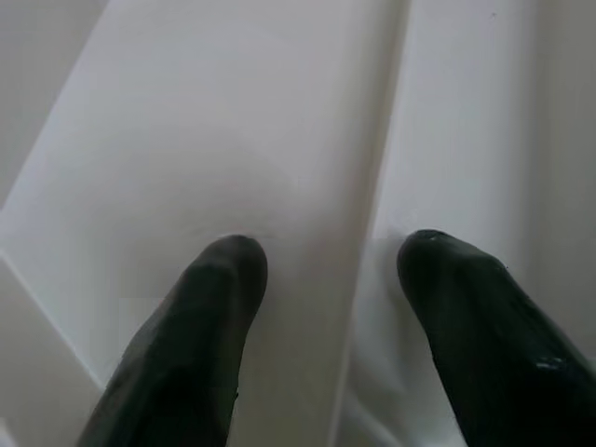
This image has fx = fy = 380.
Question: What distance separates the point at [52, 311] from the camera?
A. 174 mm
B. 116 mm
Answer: B

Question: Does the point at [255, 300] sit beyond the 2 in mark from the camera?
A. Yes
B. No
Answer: A

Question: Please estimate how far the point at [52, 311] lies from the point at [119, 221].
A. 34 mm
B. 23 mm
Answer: A

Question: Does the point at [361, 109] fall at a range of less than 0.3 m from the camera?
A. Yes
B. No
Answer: A

